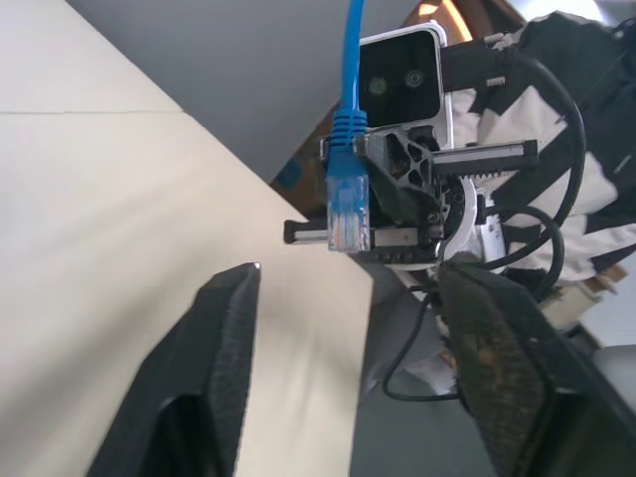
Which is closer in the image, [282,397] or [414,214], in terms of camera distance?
[414,214]

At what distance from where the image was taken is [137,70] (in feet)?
1.853

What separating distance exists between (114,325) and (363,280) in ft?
1.406

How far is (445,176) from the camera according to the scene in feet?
0.571

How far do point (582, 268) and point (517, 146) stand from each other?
870 millimetres

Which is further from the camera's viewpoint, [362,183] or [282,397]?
[282,397]

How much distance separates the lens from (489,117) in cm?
82.4

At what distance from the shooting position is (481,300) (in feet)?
0.259

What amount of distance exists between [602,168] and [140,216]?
88.5 cm

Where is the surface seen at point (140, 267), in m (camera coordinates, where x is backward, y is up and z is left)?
(-0.304, -0.022, 0.138)

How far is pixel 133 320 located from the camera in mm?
266

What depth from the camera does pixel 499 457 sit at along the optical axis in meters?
0.072

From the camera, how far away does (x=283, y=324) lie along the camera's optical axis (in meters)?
0.384

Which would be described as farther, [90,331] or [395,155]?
[90,331]

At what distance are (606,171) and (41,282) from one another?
3.177ft

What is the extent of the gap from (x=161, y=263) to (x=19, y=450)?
0.549ft

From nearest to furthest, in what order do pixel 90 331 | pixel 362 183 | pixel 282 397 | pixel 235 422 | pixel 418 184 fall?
pixel 235 422 → pixel 362 183 → pixel 418 184 → pixel 90 331 → pixel 282 397

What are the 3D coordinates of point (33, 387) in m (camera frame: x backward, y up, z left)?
(-0.195, -0.074, 0.144)

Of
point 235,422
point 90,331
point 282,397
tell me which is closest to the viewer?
point 235,422

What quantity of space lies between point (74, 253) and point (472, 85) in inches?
10.56

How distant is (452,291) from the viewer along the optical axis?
0.094 meters

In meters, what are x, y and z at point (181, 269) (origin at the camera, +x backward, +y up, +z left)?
(-0.336, -0.026, 0.117)

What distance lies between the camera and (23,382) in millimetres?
193
